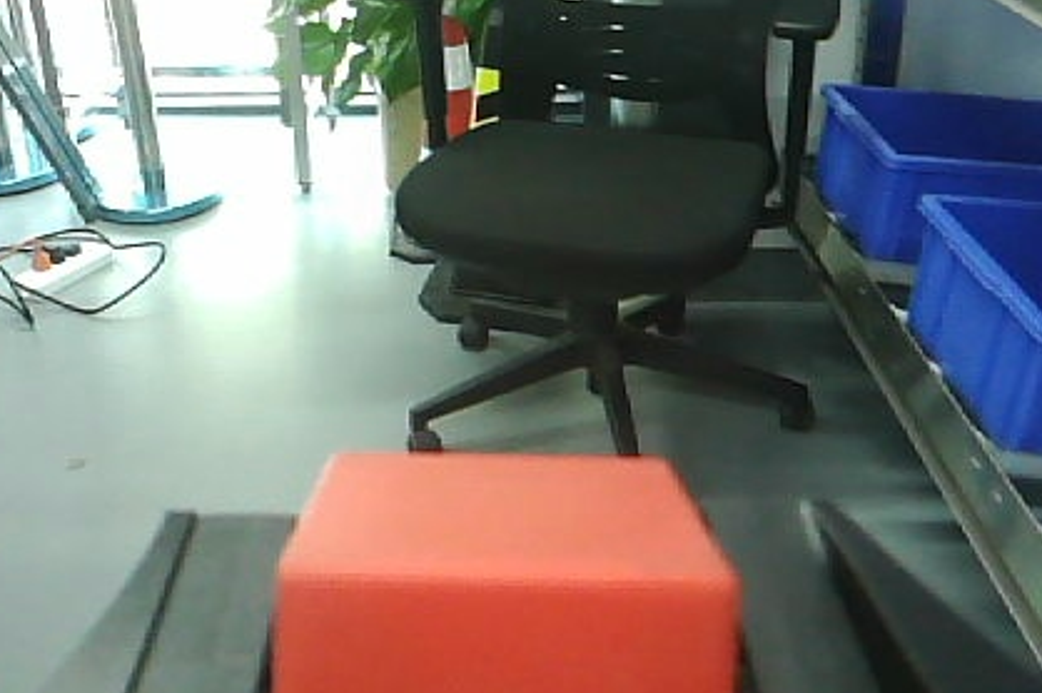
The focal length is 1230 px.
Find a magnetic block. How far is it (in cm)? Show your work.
Location: (509, 629)
Edge pixels: (272, 673), (736, 673)
Size in pixels = 736 - 272 = 464 px
True size ≈ 2.9 cm
Depth = focal length * true size / size in pixels = 1230 * 2.9 / 464 = 7.7 cm
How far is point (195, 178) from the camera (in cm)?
287.1
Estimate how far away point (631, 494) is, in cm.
8.9
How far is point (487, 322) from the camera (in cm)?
213.4
